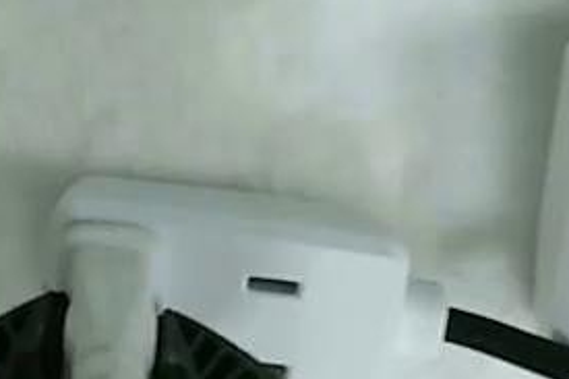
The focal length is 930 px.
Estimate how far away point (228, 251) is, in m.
0.137
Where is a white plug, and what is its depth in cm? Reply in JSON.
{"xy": [110, 355], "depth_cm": 12.1}
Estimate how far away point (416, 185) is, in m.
0.140
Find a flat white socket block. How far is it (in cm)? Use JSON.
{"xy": [272, 282], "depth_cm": 14.1}
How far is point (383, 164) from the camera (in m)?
0.139
